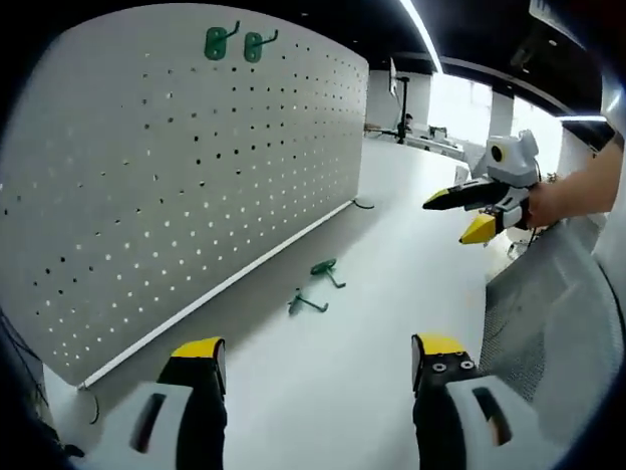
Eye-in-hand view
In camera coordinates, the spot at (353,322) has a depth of 24cm.
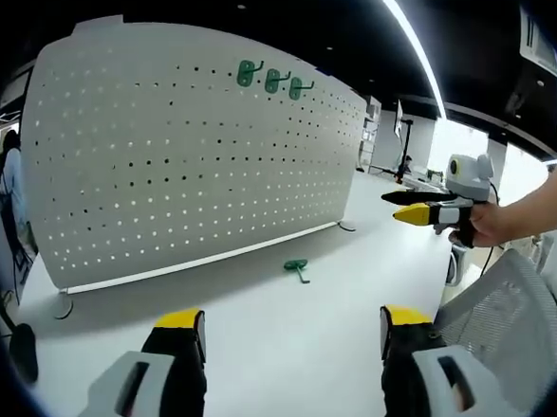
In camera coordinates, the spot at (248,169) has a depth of 32cm.
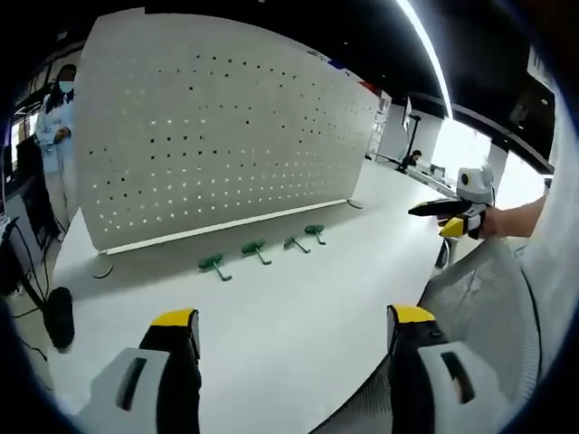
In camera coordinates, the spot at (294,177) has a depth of 42cm.
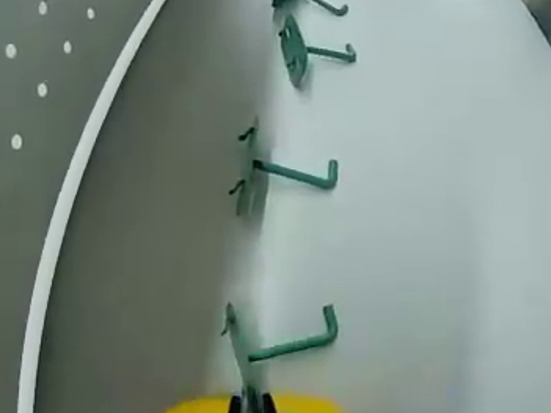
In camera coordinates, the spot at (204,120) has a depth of 16cm.
